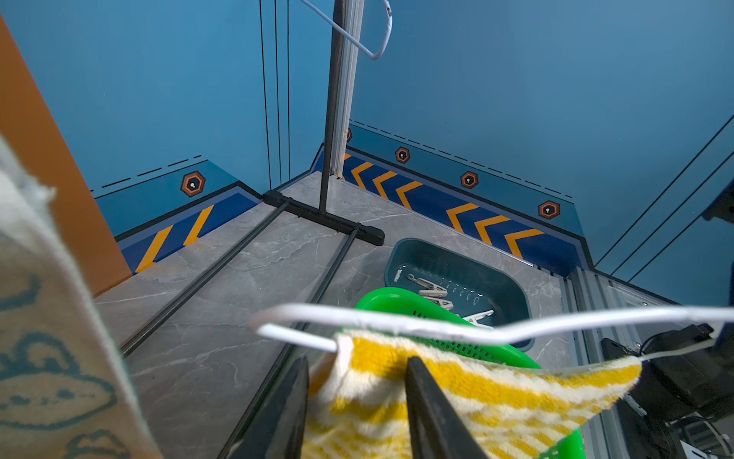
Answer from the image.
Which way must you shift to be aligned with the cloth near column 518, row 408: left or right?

right

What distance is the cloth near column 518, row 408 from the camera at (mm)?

105 mm

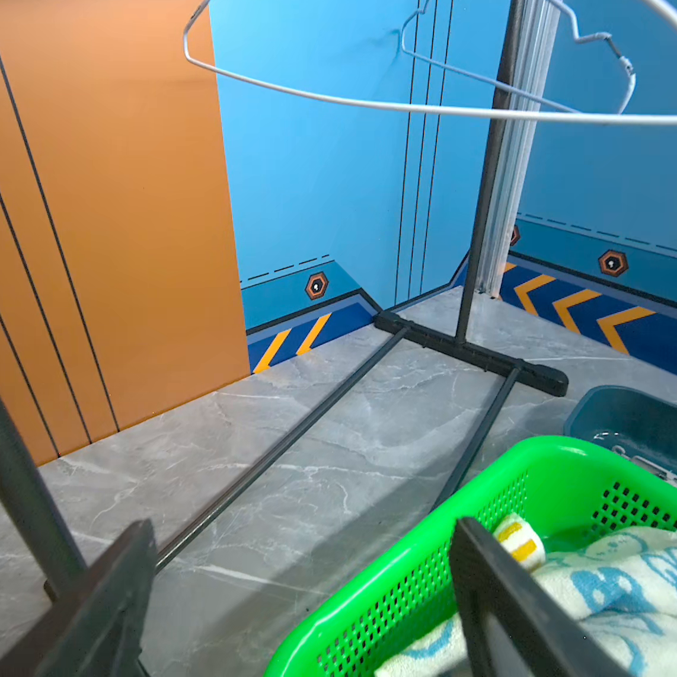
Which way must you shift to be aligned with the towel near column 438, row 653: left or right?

right

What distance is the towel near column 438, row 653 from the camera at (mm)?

254 mm

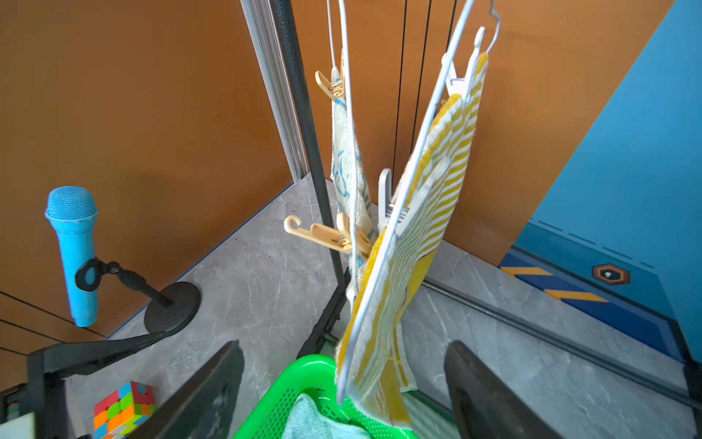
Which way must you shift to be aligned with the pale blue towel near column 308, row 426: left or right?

left

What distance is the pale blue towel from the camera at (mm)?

376 mm

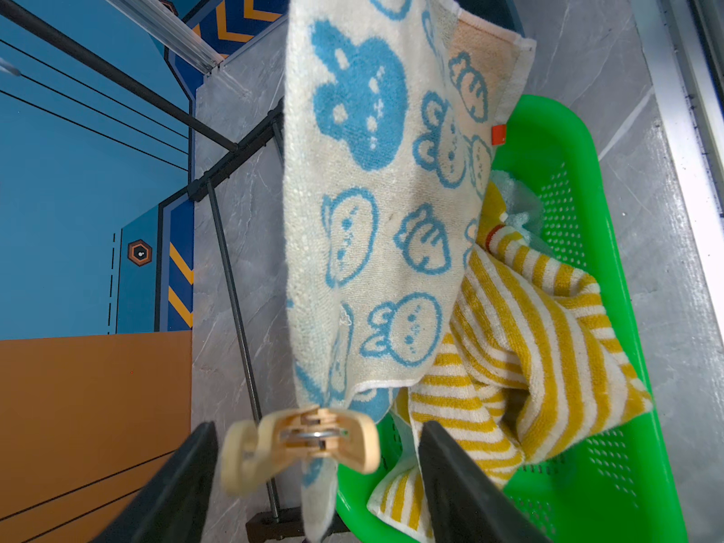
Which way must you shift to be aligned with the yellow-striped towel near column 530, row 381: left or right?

right

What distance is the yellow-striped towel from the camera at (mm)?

202 mm

